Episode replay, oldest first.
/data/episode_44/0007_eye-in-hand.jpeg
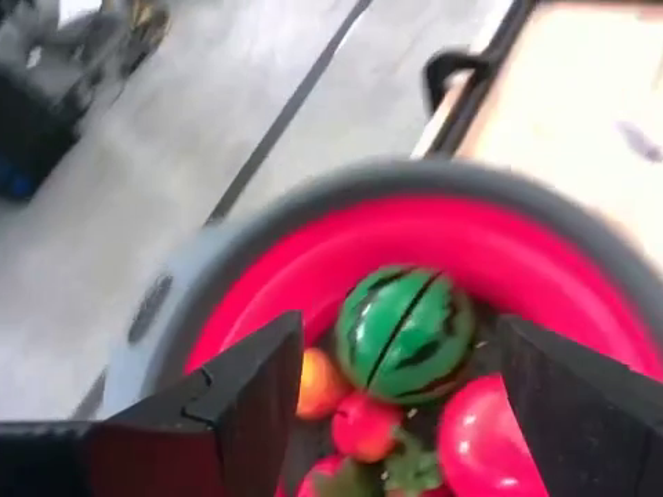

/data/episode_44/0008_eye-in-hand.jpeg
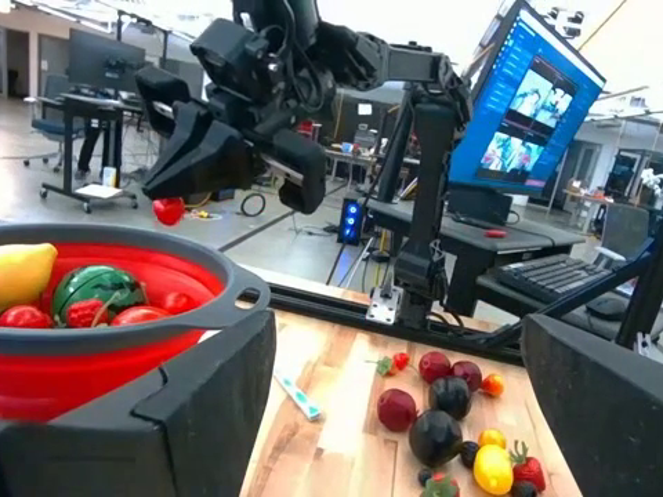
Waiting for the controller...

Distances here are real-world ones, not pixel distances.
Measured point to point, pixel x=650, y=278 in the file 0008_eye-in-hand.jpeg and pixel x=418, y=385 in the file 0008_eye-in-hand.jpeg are 16.4 in apart.
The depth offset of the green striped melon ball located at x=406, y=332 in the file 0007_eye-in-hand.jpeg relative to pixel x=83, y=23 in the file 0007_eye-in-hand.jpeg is -95.1 in.
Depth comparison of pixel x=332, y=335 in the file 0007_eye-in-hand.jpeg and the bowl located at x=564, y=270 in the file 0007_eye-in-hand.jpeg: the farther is pixel x=332, y=335 in the file 0007_eye-in-hand.jpeg.
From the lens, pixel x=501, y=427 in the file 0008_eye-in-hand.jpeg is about 22.3 in away.
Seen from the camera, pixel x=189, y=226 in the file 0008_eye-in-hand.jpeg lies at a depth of 136.4 in.
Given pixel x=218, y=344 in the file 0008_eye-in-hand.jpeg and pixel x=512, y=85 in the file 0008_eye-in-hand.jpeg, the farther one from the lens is pixel x=512, y=85 in the file 0008_eye-in-hand.jpeg.
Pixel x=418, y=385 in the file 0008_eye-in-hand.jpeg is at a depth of 24.6 in.
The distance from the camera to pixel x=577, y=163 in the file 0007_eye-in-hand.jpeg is 15.1 in.
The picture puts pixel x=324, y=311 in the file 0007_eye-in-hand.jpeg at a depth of 8.7 in.
